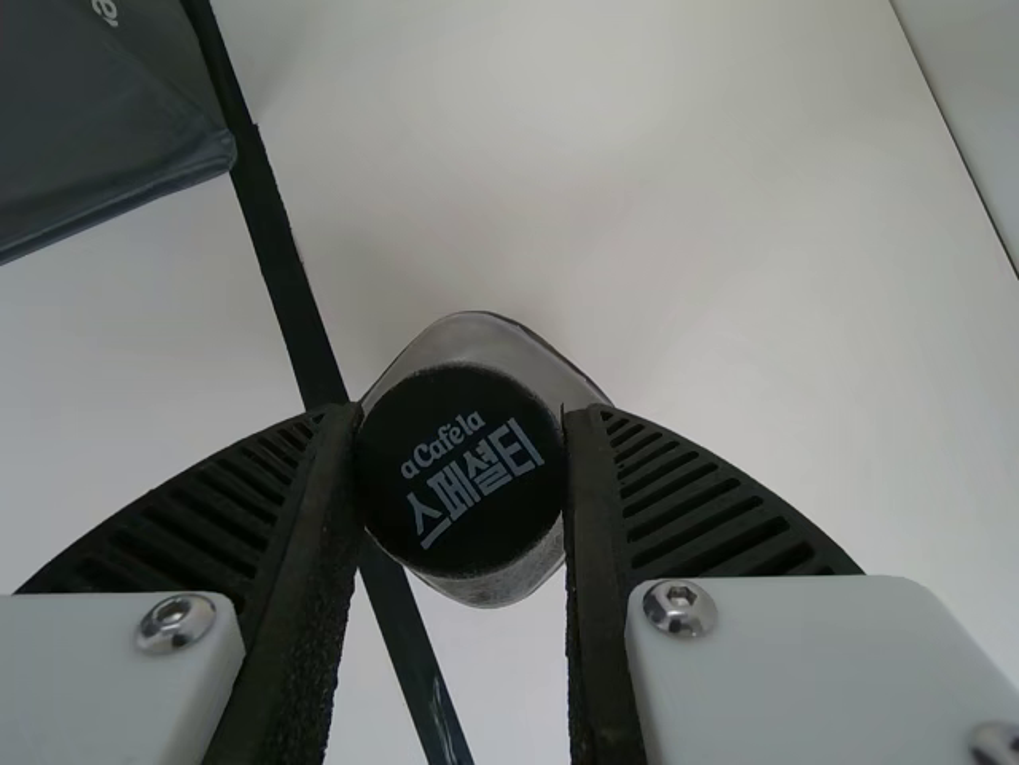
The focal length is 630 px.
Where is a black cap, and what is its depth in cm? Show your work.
Location: (457, 455)
Edge pixels: (460, 365), (460, 576)
Apparent size = 576 - 365 = 211 px
Actual size ≈ 3.6 cm
Depth = focal length × actual size / apparent size = 630 × 3.6 / 211 = 10.7 cm
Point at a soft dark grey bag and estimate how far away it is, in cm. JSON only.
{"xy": [112, 120], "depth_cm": 24.2}
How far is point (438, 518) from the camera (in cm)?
10.9
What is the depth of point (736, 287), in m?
0.28
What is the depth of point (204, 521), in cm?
8.4
